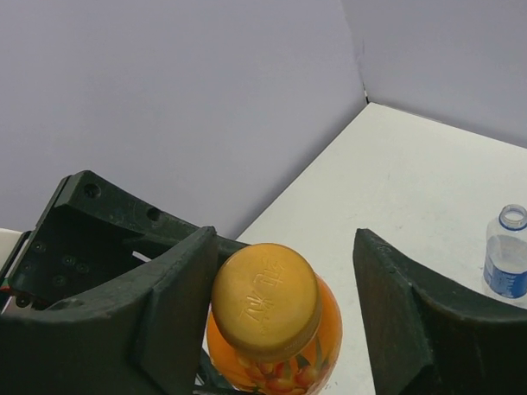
Tell me how far the end effector's fingertips are from the cap at pixel (265, 296). [centimetres] About 3.2 centimeters from the cap at pixel (265, 296).
Check whether the bottle at pixel (275, 329) sits less than 1.7 centimeters away from the jaw tips. Yes or no? No.
